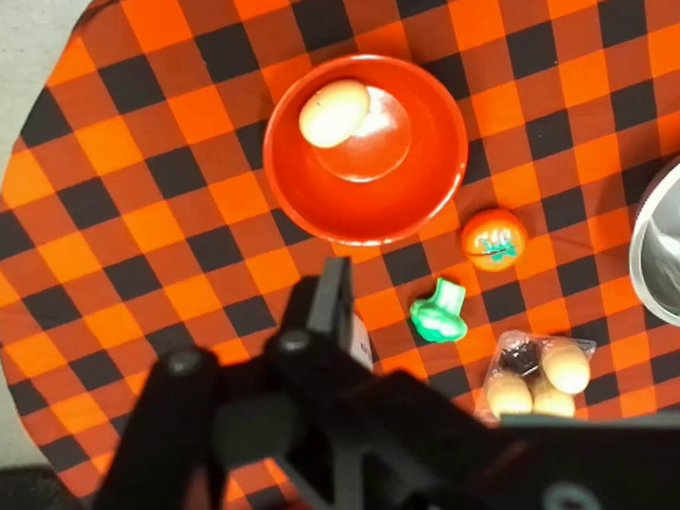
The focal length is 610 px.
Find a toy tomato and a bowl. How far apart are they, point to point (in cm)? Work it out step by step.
Toy tomato: pixel (493, 239), depth ≈ 55.8 cm
Bowl: pixel (368, 202), depth ≈ 55.5 cm
Gap in the image plane ≈ 11.9 cm
Depth gap = 55.8 - 55.5 = 0.3 cm
Straight-line distance = sqrt(gap in the image plane^2 + depth gap^2) = sqrt(11.9^2 + 0.3^2) = 11.9 cm
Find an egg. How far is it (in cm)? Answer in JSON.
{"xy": [334, 113], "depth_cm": 49.1}
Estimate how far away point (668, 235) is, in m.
0.579
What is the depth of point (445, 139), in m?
0.525
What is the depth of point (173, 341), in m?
0.612
